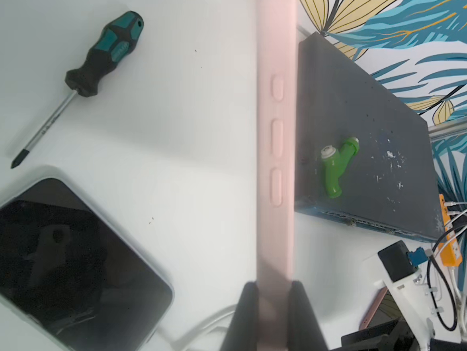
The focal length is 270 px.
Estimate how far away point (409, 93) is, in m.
0.708
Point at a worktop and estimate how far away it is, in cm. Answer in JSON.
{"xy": [179, 171], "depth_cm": 29.0}
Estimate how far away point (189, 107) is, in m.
0.317
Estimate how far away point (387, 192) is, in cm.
48.6
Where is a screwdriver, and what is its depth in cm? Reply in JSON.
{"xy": [88, 76], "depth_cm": 23.7}
